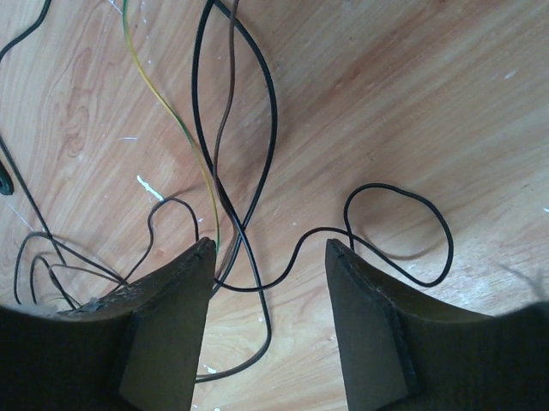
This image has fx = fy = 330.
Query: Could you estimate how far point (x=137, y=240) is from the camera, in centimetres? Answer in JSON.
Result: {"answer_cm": 23.7}
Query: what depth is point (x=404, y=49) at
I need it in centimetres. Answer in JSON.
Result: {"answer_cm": 12.0}
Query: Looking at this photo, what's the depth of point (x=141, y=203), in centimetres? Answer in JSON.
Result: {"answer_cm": 22.0}
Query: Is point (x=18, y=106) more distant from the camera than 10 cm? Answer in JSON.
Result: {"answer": true}
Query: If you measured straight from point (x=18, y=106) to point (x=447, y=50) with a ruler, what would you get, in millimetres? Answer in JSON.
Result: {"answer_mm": 286}
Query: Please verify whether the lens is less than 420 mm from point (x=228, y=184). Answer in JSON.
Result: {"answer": true}
